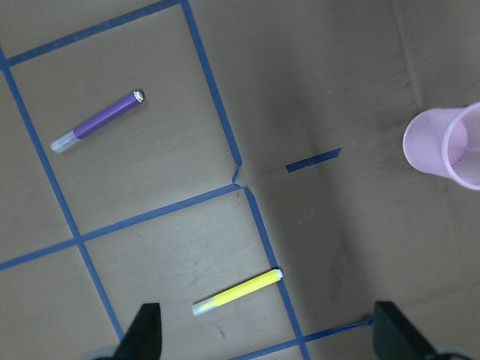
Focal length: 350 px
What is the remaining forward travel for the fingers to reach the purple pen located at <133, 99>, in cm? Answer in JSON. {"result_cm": 28.4}
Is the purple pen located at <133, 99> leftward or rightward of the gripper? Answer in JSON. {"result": "left"}
